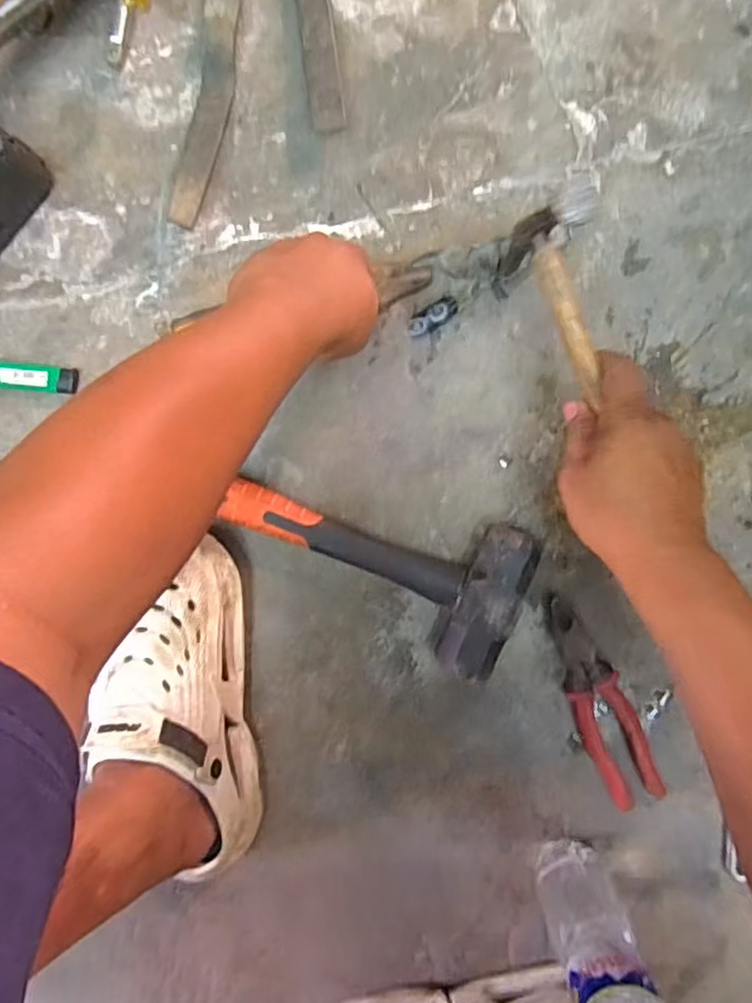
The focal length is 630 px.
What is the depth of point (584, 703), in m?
0.55
